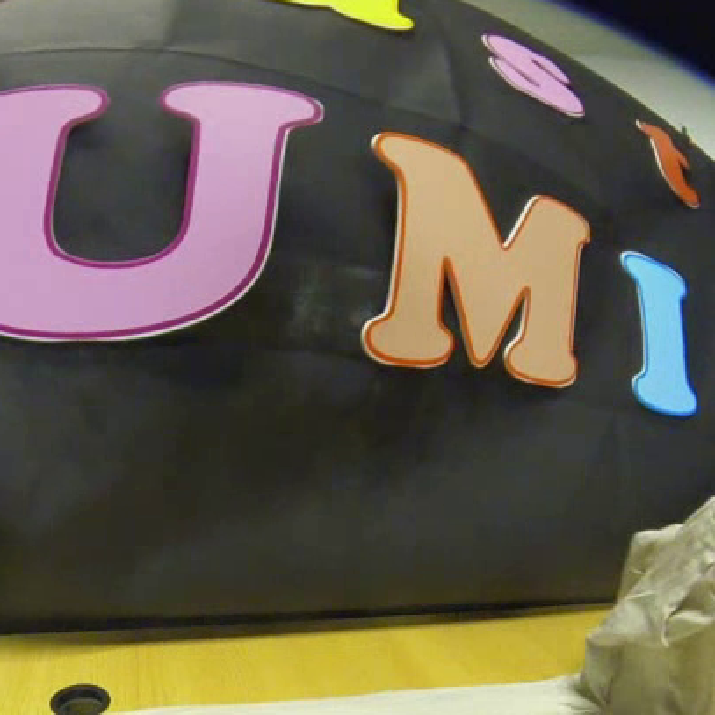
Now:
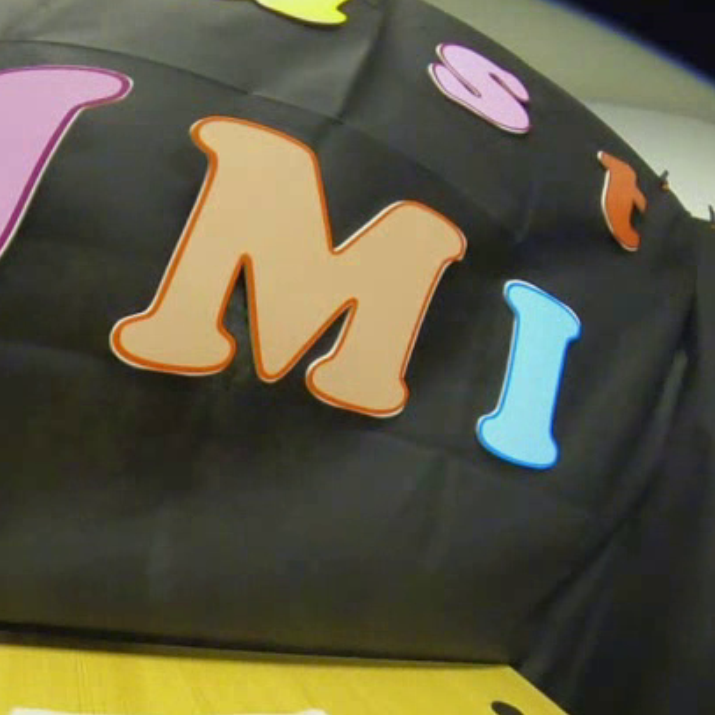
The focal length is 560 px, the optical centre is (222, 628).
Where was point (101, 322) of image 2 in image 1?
[344, 324]
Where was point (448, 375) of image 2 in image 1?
[600, 342]
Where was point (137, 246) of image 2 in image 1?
[357, 252]
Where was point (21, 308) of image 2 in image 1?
[269, 316]
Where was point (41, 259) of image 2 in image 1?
[275, 268]
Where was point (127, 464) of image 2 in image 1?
[381, 454]
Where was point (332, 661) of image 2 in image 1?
[549, 615]
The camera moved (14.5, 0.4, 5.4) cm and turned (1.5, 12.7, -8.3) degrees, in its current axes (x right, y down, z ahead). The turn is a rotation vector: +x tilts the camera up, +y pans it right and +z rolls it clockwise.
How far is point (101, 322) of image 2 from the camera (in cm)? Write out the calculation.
Same point in image 1: (344, 324)
Lens distortion: too large to triangulate
Estimated depth ≈ 37.8 cm
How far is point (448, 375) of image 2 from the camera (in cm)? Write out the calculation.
Same point in image 1: (600, 342)
Lens distortion: too large to triangulate
Estimated depth ≈ 51.9 cm
